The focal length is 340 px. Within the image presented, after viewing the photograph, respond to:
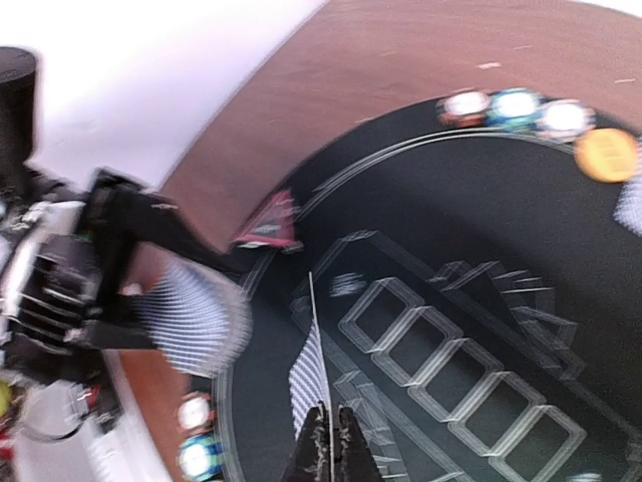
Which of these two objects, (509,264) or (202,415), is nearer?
(509,264)

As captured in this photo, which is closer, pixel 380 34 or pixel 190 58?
pixel 380 34

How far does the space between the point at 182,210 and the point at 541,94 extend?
0.425 metres

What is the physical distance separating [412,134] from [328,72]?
0.172m

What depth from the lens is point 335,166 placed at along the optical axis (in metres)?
0.316

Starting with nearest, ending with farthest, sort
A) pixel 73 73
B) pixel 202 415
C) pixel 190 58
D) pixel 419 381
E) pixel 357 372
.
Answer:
pixel 419 381 → pixel 357 372 → pixel 202 415 → pixel 73 73 → pixel 190 58

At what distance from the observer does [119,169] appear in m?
0.491

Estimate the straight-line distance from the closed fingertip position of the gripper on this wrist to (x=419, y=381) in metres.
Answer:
0.132

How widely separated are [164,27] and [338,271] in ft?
1.545

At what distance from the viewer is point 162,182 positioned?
47.8 cm

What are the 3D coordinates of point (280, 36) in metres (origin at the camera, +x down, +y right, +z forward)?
(-0.345, -0.078, 0.512)

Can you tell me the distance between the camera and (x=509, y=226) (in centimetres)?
21.6

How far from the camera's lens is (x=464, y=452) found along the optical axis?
16.9cm

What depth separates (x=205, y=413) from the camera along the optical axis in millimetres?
256

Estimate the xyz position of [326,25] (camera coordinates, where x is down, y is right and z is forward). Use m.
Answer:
(-0.328, 0.001, 0.458)

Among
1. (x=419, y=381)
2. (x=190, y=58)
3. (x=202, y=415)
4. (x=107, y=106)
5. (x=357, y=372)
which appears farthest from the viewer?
(x=190, y=58)

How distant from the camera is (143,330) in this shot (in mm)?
173

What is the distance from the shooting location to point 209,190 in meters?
0.403

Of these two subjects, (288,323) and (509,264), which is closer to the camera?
(509,264)

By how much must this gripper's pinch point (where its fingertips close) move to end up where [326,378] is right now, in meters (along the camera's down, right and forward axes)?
(0.046, -0.001, 0.140)

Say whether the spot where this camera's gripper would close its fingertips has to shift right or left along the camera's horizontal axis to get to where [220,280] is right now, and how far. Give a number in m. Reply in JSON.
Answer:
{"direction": "left", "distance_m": 0.056}

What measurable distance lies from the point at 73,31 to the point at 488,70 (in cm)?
54.7

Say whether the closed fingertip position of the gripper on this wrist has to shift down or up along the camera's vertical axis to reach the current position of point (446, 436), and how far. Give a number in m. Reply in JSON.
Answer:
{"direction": "down", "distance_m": 0.069}

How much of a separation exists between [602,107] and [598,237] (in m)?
0.127

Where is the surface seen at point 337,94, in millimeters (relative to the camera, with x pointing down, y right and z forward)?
(-162, 13, 365)

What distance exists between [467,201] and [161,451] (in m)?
0.371

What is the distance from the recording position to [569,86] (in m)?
0.233
